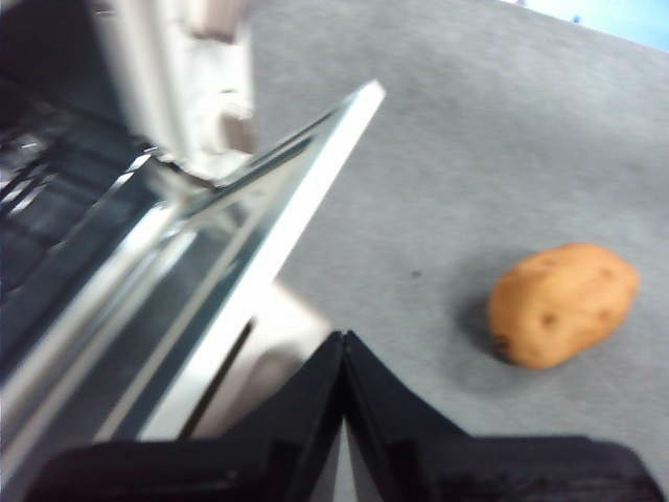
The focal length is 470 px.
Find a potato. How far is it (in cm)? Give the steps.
Position in the image: (562, 298)
Edge pixels: (494, 337), (628, 263)
Size in the image = sqrt((628 - 494)^2 + (337 - 263)^2) = 153 px
True size ≈ 9.0 cm
Distance from the camera = focal length * true size / size in the image = 470 * 9.0 / 153 = 27.6 cm
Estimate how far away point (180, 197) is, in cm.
27.3
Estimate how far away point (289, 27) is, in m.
0.461
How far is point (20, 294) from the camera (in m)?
0.243
